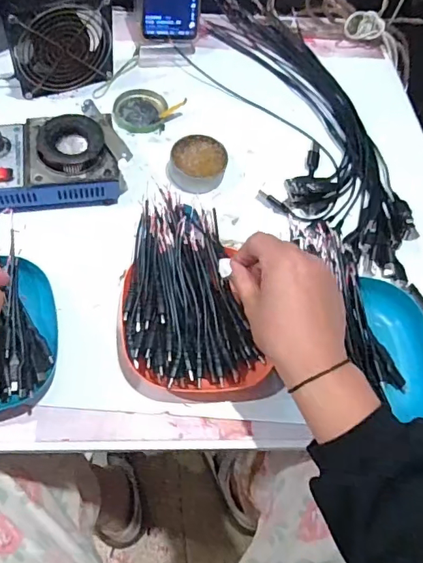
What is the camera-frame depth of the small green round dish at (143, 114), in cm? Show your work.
Edges: (112, 107), (167, 107)
Actual size parallel to the image plane ≈ 7.0 cm
Size in the image = 167 - 112 = 55 px
Focal length ≈ 480 px
Distance = focal length · actual size / size in the image = 480 · 7.0 / 55 = 61.1 cm
